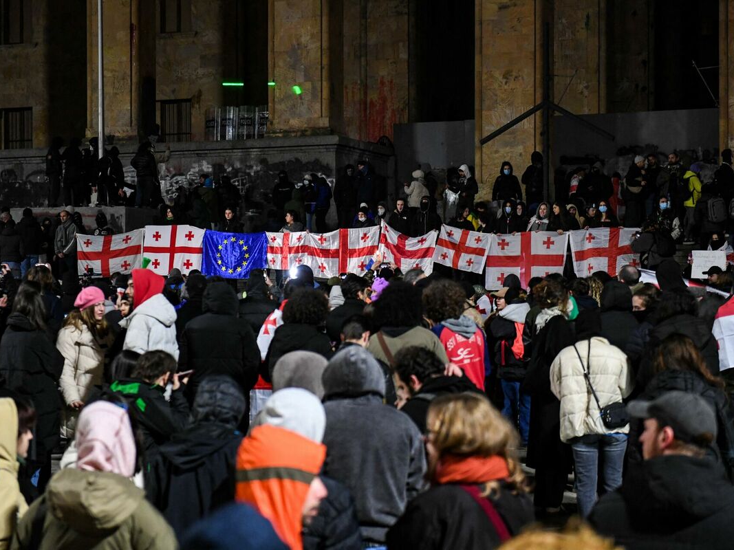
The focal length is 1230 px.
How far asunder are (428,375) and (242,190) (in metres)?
20.5

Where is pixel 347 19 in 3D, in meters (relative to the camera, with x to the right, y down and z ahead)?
(-0.48, -6.41, 30.95)

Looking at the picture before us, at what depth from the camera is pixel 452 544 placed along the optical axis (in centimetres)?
405

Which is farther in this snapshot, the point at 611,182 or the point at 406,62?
the point at 406,62

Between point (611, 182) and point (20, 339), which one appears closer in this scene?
point (20, 339)

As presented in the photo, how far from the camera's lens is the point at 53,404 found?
865cm

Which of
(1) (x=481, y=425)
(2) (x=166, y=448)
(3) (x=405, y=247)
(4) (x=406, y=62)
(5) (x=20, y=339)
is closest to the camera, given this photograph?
(1) (x=481, y=425)

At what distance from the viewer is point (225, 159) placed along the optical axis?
26341mm

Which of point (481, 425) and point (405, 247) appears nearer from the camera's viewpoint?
point (481, 425)

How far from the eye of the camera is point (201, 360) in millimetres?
8491

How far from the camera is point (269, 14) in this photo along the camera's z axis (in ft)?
87.1

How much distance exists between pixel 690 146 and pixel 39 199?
14428mm

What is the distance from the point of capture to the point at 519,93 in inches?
987

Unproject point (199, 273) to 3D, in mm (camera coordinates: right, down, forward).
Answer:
(-1415, -9, 10397)

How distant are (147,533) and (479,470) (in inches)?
47.4

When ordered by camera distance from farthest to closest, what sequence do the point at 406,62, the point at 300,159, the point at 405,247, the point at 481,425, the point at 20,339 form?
the point at 406,62 > the point at 300,159 > the point at 405,247 > the point at 20,339 > the point at 481,425

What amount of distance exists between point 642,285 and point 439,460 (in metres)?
5.18

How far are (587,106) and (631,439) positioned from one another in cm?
2153

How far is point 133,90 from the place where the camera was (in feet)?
92.7

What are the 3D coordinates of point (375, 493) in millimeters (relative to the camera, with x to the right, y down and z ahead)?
(37, 901, 5090)

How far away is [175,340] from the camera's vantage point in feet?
29.0

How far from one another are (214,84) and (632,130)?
12.4m

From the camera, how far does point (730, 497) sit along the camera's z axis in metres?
3.90
